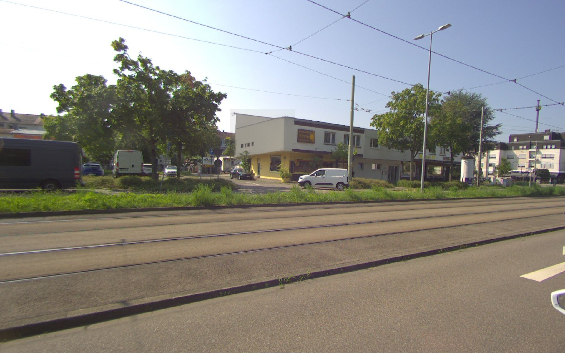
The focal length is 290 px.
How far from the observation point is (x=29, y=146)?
1390 cm

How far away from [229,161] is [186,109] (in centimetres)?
3654

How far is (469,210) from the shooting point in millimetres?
12547

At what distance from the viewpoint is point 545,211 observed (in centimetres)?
1319

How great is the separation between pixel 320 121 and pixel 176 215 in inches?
1124

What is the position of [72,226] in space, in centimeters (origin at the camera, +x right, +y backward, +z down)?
(-476, -649, 103)

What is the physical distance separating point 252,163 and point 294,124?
13.3 metres

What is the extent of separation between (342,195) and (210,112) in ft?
42.4

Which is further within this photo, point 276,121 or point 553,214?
point 276,121

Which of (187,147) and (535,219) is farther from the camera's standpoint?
(187,147)

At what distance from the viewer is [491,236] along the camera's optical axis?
290 inches

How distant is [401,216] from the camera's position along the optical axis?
983cm

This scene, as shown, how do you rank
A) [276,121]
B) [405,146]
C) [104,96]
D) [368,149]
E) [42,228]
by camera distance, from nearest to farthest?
[42,228]
[104,96]
[276,121]
[405,146]
[368,149]

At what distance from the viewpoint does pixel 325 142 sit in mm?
35255

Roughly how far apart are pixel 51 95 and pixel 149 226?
52.6ft

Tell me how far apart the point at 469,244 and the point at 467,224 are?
264cm

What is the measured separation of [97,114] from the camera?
16.9 m

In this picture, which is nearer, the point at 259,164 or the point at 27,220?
the point at 27,220

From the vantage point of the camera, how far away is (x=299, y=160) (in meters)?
42.3

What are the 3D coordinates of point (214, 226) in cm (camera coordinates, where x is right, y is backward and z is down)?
(-173, -719, 113)

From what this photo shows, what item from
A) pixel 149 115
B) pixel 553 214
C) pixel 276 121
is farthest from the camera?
pixel 276 121

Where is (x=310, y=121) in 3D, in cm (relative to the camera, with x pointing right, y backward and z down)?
(310, -3406, -645)

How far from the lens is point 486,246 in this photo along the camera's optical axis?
640 centimetres
